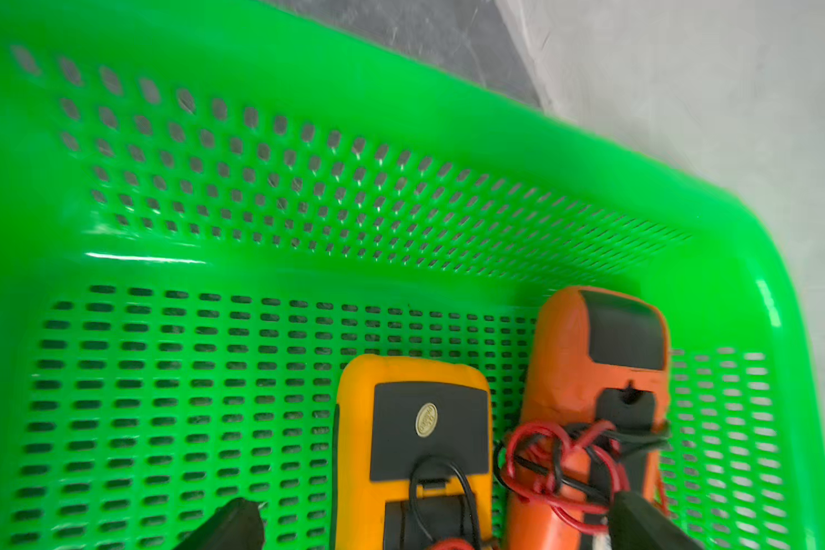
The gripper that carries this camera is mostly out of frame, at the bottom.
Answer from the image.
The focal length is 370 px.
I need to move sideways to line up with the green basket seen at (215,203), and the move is 3 in to the left.
